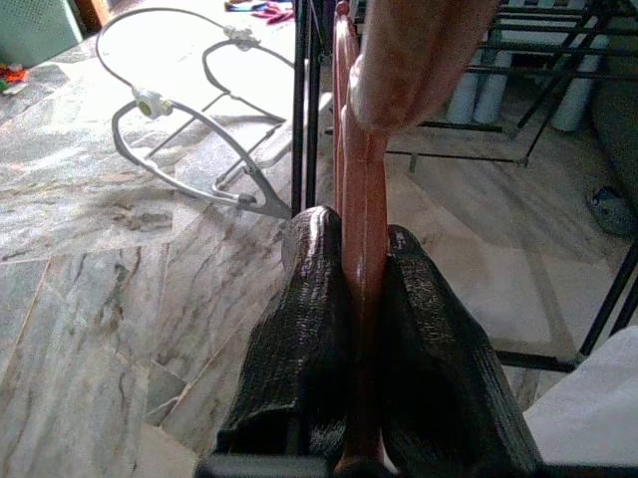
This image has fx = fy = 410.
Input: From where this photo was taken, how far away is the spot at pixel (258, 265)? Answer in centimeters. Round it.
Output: It's 101 centimeters away.
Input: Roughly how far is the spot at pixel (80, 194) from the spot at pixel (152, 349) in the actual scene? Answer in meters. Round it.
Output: It's about 0.58 meters.
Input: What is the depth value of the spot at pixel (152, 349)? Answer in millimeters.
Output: It's about 879 millimeters away.
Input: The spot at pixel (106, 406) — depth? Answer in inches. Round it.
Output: The depth is 32 inches.
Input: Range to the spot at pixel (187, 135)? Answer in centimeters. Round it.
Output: The spot at pixel (187, 135) sits about 133 centimeters away.
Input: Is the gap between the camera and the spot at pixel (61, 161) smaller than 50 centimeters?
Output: no
